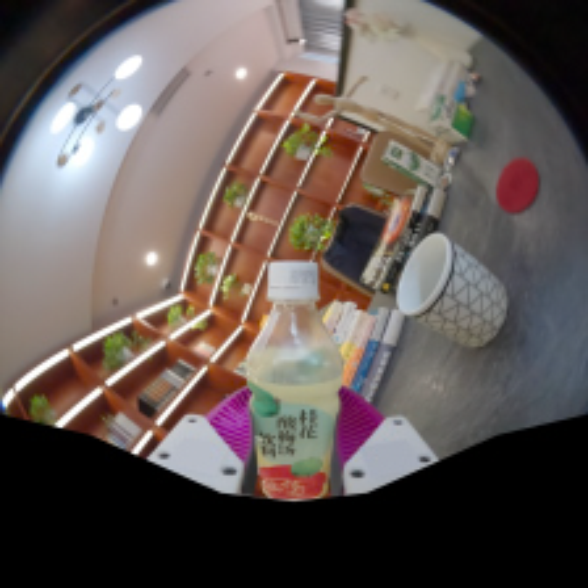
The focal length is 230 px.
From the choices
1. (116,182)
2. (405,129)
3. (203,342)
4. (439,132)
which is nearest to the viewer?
(439,132)

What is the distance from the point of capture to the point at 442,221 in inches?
13.21

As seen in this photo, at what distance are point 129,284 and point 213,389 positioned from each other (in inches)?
51.47

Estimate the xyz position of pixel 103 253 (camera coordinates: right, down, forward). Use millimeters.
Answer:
(-1573, -323, 1349)

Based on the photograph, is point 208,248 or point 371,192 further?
point 208,248

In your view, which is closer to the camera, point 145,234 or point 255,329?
point 145,234

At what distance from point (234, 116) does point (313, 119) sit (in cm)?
245.6

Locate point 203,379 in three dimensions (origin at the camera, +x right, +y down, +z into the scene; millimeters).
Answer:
(-803, 755, 1787)

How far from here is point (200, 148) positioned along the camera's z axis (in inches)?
74.22

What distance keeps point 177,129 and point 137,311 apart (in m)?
1.906

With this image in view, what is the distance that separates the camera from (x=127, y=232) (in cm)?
153.5

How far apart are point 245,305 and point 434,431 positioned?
266.6 centimetres

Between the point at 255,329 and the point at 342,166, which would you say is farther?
the point at 255,329

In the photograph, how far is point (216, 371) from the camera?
1763mm

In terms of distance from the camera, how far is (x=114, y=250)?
1465 millimetres

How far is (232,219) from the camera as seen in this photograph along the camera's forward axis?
2.503 metres

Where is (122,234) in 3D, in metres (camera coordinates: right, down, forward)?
(-1.483, -0.494, 1.489)

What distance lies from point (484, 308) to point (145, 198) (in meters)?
2.219

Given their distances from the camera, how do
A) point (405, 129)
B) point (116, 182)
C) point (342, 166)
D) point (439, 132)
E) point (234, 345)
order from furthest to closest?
1. point (234, 345)
2. point (342, 166)
3. point (116, 182)
4. point (405, 129)
5. point (439, 132)

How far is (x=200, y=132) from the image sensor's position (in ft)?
5.642

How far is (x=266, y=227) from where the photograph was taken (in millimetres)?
2493

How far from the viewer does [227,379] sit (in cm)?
177.2

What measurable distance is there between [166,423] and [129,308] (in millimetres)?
1341
